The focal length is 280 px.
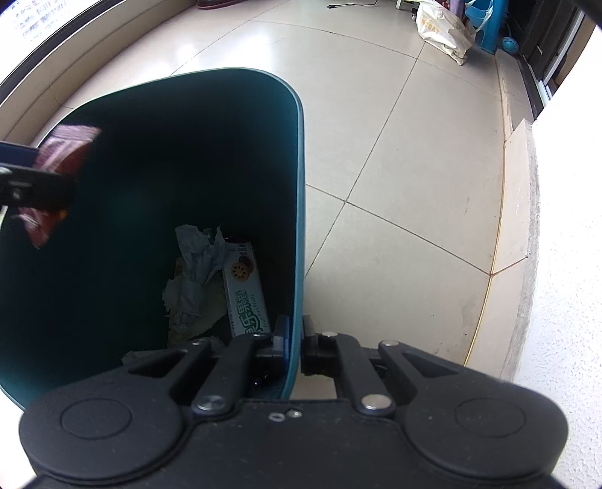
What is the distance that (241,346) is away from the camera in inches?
3.43

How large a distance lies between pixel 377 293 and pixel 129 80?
2.898ft

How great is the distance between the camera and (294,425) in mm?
50

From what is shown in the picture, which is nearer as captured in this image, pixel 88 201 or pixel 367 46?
pixel 88 201

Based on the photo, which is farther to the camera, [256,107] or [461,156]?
[461,156]

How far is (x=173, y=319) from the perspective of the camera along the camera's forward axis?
0.344 metres

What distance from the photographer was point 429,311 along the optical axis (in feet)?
1.229

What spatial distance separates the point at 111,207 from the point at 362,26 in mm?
934

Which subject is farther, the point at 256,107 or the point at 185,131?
the point at 185,131

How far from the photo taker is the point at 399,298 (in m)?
0.382

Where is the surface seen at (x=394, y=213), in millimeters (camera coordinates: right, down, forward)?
(150, -69, 428)

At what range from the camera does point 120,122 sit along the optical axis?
0.162 m

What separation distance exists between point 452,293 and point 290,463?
0.415m

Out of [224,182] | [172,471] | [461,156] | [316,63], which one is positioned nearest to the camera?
[172,471]

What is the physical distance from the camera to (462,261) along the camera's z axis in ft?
1.310

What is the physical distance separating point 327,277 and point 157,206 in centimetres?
24.4

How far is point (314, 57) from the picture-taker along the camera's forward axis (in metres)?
0.587

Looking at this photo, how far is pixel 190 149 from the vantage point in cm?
20.6

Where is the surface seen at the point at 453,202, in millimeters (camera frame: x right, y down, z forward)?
(270, -97, 437)

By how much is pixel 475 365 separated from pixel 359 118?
486 millimetres

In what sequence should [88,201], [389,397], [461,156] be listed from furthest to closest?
[461,156] → [88,201] → [389,397]

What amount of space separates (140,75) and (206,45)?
0.717ft

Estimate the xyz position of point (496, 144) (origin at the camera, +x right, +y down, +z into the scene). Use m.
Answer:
(0.453, -0.260, 0.493)
